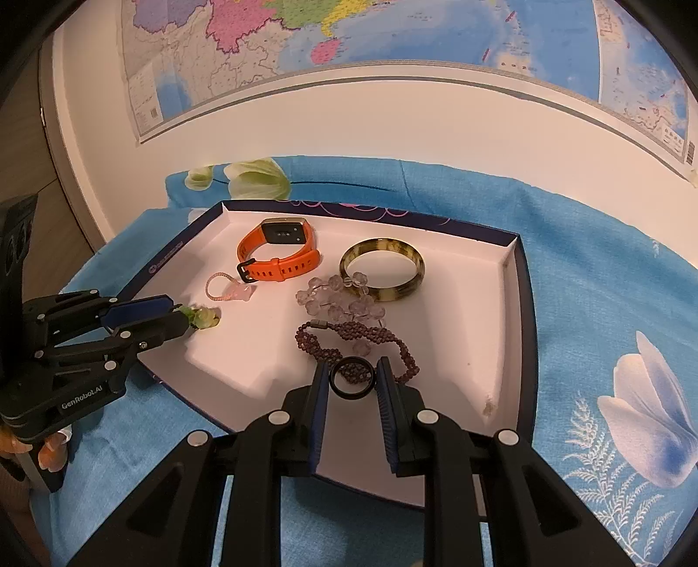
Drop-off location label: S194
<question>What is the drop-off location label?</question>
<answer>S194</answer>
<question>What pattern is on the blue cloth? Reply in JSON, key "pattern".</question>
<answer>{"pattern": "floral"}</answer>
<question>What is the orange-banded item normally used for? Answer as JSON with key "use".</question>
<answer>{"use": "worn on the wrist to tell time or track activity"}</answer>
<question>With the surface at x=152, y=344 as zero, what's the depth of the surface at x=512, y=111? Use centimeters. Leave out the unit.</question>
<answer>3.7</answer>
<question>How far away from the viewer does the shallow white-lined box lid at x=510, y=314 sit? Use centimeters. Leave out the unit.</question>
<answer>15.2</answer>
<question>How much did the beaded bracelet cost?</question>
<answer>Can't tell from the photo.</answer>
